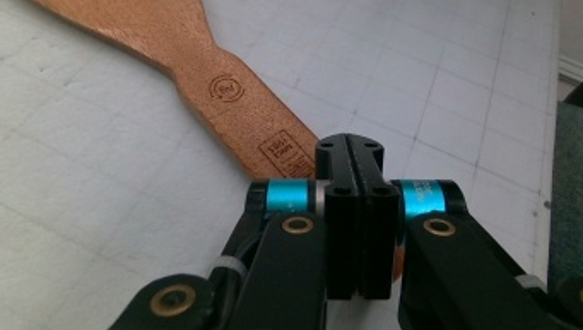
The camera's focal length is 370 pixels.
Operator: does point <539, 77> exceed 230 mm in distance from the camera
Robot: No.
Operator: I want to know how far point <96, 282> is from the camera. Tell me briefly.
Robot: Approximately 102 mm.
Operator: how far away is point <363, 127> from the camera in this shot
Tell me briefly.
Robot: Approximately 132 mm.
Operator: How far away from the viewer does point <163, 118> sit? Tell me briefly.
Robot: Approximately 127 mm.
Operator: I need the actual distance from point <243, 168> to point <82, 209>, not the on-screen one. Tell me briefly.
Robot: Around 48 mm, point to point.
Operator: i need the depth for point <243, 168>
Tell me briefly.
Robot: I'd estimate 113 mm.
